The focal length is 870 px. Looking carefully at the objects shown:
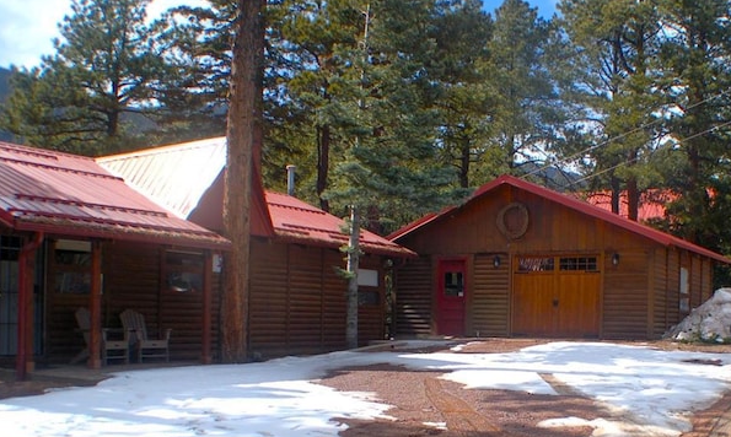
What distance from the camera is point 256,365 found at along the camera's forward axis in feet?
48.8

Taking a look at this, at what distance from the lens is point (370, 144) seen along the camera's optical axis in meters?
18.3

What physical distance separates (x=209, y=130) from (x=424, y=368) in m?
16.2

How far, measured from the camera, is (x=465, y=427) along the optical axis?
840 centimetres

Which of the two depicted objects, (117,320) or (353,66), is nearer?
(117,320)

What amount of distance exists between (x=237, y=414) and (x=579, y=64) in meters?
26.9

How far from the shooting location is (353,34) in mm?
19840

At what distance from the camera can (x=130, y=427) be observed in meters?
8.04

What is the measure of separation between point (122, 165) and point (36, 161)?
2.36m

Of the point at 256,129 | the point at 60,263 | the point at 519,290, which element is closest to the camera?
the point at 60,263

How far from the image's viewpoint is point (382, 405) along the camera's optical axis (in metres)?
9.78

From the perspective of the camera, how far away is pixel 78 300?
13.9 metres

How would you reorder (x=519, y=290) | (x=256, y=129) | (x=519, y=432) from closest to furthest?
1. (x=519, y=432)
2. (x=519, y=290)
3. (x=256, y=129)

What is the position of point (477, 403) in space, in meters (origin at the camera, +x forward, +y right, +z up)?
(10.04, 1.29, -2.13)

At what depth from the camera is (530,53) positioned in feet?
118

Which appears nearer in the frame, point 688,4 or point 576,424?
point 576,424

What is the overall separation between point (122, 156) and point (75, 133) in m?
11.7

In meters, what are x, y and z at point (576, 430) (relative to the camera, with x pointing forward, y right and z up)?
(8.38, 2.04, -2.04)

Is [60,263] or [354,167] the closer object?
[60,263]

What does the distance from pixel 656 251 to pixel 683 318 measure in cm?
326

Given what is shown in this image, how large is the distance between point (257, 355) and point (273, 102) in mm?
13311

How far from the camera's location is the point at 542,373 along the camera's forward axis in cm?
1307

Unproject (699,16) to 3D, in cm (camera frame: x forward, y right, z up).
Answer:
(2781, 1072, 648)
